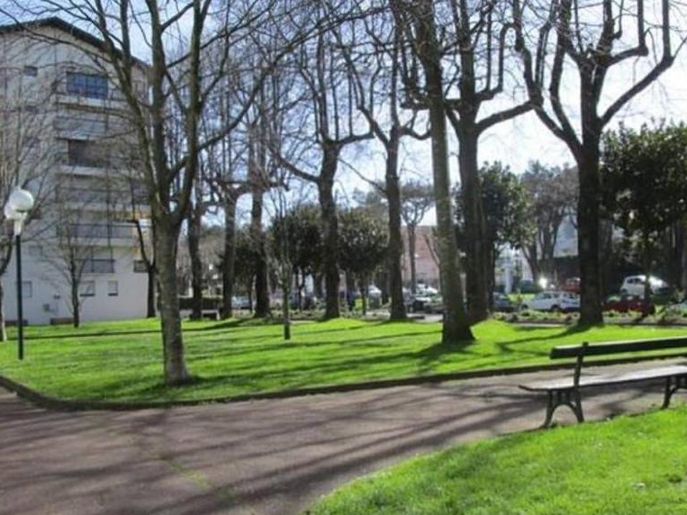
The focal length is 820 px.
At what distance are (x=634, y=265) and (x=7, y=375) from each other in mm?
53829

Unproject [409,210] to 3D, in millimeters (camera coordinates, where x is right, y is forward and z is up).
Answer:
(5262, 66304, 3754)

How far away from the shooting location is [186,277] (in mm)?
76018

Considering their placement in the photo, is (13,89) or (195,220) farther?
(195,220)

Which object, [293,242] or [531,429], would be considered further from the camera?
[293,242]

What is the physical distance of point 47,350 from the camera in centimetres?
2422

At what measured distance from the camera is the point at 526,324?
2935 cm

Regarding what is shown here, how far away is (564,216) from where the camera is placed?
66584mm

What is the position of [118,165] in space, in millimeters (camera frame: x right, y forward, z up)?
(-10455, 38548, 4263)

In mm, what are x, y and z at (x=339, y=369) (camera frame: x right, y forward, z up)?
(-63, 14157, -1941)

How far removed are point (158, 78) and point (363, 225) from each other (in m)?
41.4

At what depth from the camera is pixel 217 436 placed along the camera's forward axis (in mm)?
8752

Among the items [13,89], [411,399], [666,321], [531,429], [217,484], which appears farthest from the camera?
[13,89]

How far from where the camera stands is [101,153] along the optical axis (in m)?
37.8

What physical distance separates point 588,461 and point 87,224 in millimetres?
47343

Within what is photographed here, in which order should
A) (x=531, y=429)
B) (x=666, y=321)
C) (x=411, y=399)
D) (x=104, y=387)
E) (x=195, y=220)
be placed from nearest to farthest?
(x=531, y=429) < (x=411, y=399) < (x=104, y=387) < (x=666, y=321) < (x=195, y=220)

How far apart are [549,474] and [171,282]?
29.7 feet

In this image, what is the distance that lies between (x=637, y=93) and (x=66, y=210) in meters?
29.2

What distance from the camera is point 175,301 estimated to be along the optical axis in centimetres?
1354

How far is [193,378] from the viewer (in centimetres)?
1350

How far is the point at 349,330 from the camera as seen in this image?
2758cm

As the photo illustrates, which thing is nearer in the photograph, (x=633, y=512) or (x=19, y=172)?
(x=633, y=512)

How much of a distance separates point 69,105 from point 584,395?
17702mm
